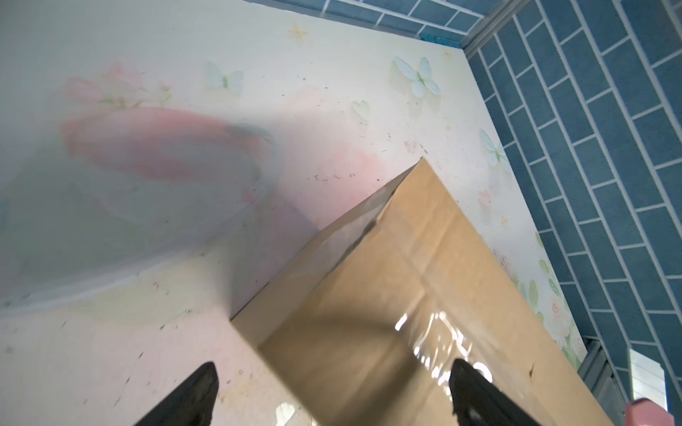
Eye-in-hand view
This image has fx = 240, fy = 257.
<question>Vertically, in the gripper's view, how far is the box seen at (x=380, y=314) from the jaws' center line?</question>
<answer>15 millimeters up.</answer>
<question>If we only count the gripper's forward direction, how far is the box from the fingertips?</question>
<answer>13 millimeters.</answer>
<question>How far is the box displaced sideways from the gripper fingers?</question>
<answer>21 millimeters to the right.</answer>
